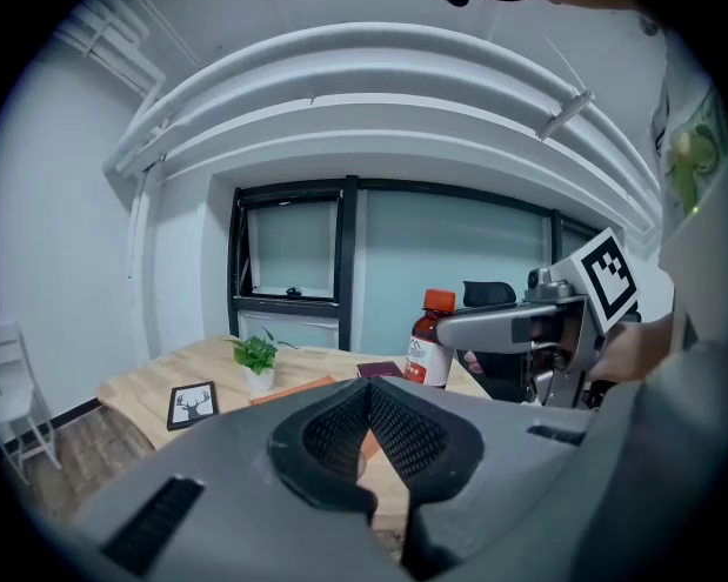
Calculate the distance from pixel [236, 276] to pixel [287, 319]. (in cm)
Estimated: 52.7 cm.
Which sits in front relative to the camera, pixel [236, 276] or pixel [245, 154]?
Pixel [245, 154] is closer to the camera.
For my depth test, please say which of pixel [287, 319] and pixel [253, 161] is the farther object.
That would be pixel [287, 319].
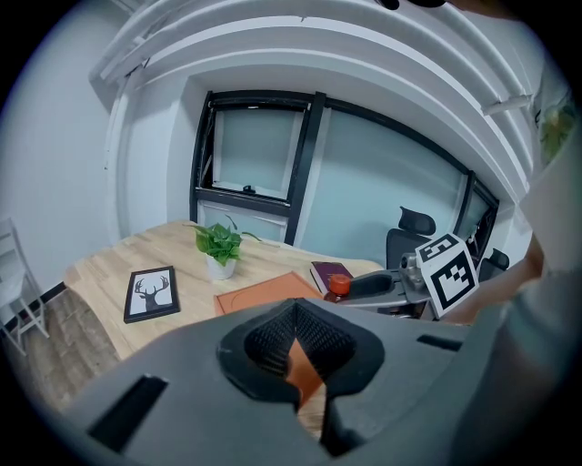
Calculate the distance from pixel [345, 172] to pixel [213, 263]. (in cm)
Estimated: 103.9 cm.
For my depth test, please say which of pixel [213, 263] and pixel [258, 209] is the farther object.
That would be pixel [258, 209].
